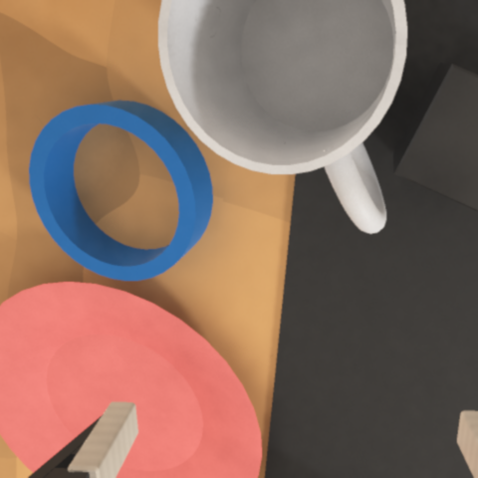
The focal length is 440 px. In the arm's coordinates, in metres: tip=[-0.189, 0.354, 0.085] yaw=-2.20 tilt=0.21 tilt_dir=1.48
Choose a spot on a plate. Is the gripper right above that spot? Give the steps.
Plate: at (103, 359)
Spot straight below the gripper: (345, 230)
Gap right in the image ~ -0.158 m
Gap up in the image ~ -0.106 m
Image right, in the arm's axes = (cos(yaw), sin(yaw)) = (cos(-2.20), sin(-2.20)) = (-0.589, -0.808)
Image up, in the arm's axes = (-sin(yaw), cos(yaw)) = (0.808, -0.589)
Move = gap right * image right + gap up * image up = -0.158 * (-0.589, -0.808) + (-0.106) * (0.808, -0.589) = (0.007, 0.190) m
New position = tip + move = (-0.189, 0.354) + (0.007, 0.190) = (-0.182, 0.544) m
Length of the move = sqrt(0.007**2 + 0.190**2) = 0.190 m
Lined up (within 0.02 m)? 0.190 >= 0.02, so no
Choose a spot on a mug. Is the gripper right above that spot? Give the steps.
Mug: at (289, 85)
Spot straight below the gripper: (345, 230)
Gap right in the image ~ -0.030 m
Gap up in the image ~ 0.071 m
Image right, in the arm's axes = (cos(yaw), sin(yaw)) = (cos(-2.20), sin(-2.20)) = (-0.589, -0.808)
Image up, in the arm's axes = (-sin(yaw), cos(yaw)) = (0.808, -0.589)
Move = gap right * image right + gap up * image up = -0.030 * (-0.589, -0.808) + 0.071 * (0.808, -0.589) = (0.075, -0.018) m
New position = tip + move = (-0.189, 0.354) + (0.075, -0.018) = (-0.114, 0.336) m
Length of the move = sqrt(0.075**2 + (-0.018)**2) = 0.077 m
Lined up (within 0.02 m)? 0.077 >= 0.02, so no
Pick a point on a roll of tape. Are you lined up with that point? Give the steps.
Roll of tape: at (70, 209)
Spot straight below the gripper: (345, 230)
Gap right in the image ~ -0.156 m
Gap up in the image ~ 0.003 m
Image right, in the arm's axes = (cos(yaw), sin(yaw)) = (cos(-2.20), sin(-2.20)) = (-0.589, -0.808)
Image up, in the arm's axes = (-sin(yaw), cos(yaw)) = (0.808, -0.589)
Move = gap right * image right + gap up * image up = -0.156 * (-0.589, -0.808) + 0.003 * (0.808, -0.589) = (0.094, 0.124) m
New position = tip + move = (-0.189, 0.354) + (0.094, 0.124) = (-0.095, 0.478) m
Length of the move = sqrt(0.094**2 + 0.124**2) = 0.156 m
Lined up (within 0.02 m)? 0.156 >= 0.02, so no
